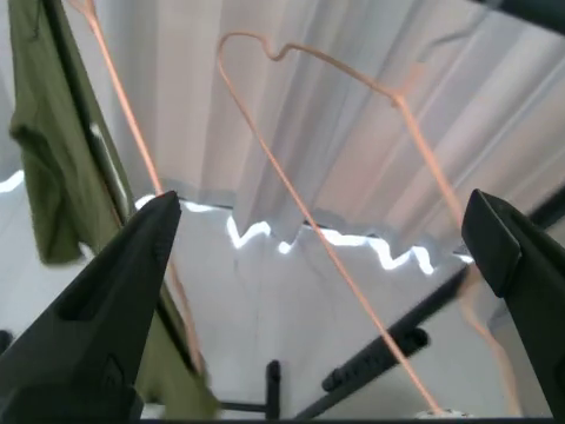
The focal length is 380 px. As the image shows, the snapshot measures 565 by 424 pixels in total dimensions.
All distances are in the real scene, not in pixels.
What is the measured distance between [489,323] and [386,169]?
80.4 cm

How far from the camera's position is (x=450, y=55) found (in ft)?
2.915

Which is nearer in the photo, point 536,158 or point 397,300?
point 536,158

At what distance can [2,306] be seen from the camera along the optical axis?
103.2 cm

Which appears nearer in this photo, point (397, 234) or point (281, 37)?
point (281, 37)

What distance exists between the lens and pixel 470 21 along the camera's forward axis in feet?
2.703

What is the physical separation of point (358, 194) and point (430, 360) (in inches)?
24.74

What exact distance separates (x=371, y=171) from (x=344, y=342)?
0.565 metres

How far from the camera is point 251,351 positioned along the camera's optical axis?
3.747 feet

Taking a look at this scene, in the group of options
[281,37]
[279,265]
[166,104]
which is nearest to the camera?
[281,37]

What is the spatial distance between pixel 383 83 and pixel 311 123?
0.701 feet

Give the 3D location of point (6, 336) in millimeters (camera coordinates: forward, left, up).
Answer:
(974, 697, -314)

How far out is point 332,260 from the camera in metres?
1.438

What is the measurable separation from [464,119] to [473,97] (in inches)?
2.72

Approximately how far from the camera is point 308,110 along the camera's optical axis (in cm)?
101.7

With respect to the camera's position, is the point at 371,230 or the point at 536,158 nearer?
the point at 536,158

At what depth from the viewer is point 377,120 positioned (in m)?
1.047

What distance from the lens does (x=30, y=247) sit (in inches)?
45.41

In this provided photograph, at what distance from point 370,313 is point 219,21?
1.027 metres

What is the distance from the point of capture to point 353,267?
1.445 meters

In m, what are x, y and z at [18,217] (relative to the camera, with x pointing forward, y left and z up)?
(1.199, 0.821, -0.017)

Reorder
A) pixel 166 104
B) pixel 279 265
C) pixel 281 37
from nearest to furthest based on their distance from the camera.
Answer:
pixel 281 37
pixel 166 104
pixel 279 265

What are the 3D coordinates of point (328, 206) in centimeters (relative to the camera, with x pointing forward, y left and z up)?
(135.5, -16.6, 1.9)
